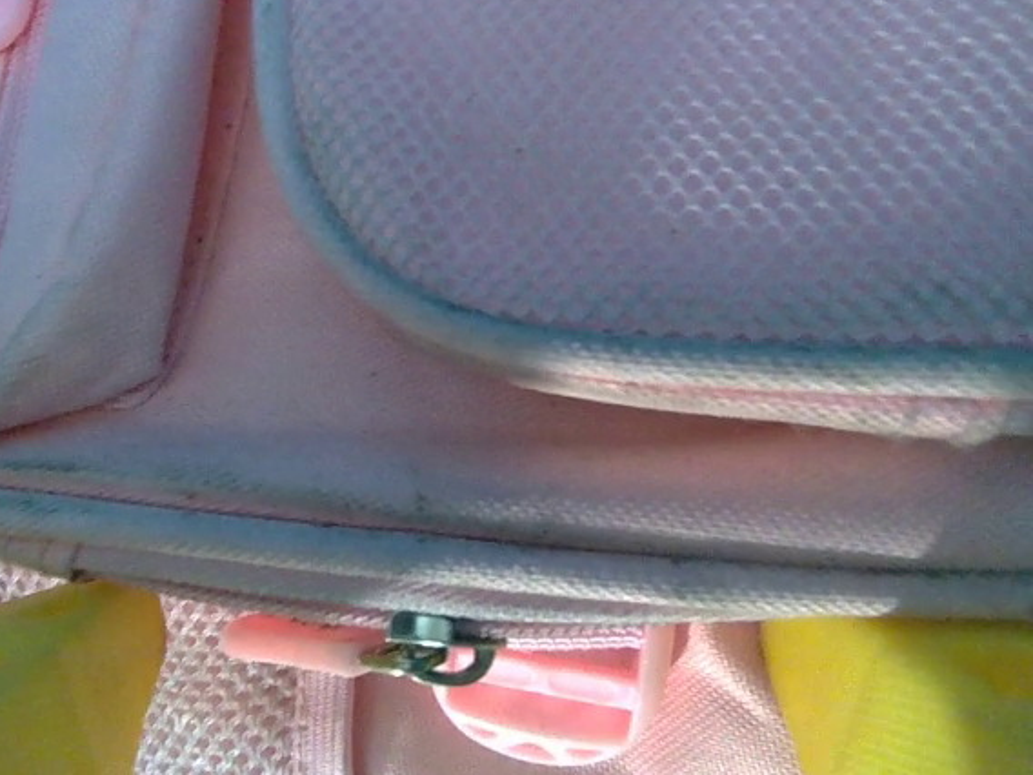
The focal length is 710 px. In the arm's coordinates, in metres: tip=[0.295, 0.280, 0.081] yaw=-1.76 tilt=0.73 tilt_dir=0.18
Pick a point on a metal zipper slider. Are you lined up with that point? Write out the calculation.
Metal zipper slider: at (431, 648)
Going straight down, the gripper lands at: (464, 610)
Gap right in the picture ≈ 0.000 m
Gap up in the picture ≈ -0.002 m
Picture right, in the arm's axes = (cos(yaw), sin(yaw)) = (cos(-1.76), sin(-1.76)) = (-0.188, -0.982)
Picture up, in the arm's axes = (-sin(yaw), cos(yaw)) = (0.982, -0.188)
Move = gap right × picture right + gap up × picture up = 0.000 × (-0.188, -0.982) + (-0.002) × (0.982, -0.188) = (-0.002, 0.000) m
Target = tip + move = (0.295, 0.280) + (-0.002, 0.000) = (0.293, 0.280) m
Length of the move = √((-0.002)² + 0.000²) = 0.002 m
Lined up (within 0.02 m)? 0.002 < 0.02, so yes
